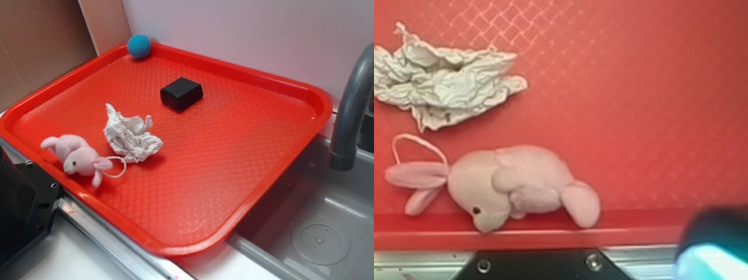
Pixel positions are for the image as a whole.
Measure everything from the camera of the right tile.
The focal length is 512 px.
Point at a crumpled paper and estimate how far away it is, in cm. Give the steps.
Pixel: (438, 76)
Opposite edges: (428, 129), (449, 48)
Size in the image = √((449 - 428)² + (129 - 48)²) = 84 px
Physical size ≈ 4.6 cm
Distance from the camera = focal length × physical size / size in the image = 512 × 4.6 / 84 = 28.0 cm
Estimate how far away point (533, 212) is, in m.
0.28
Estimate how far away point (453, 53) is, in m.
0.28
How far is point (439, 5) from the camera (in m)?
0.30
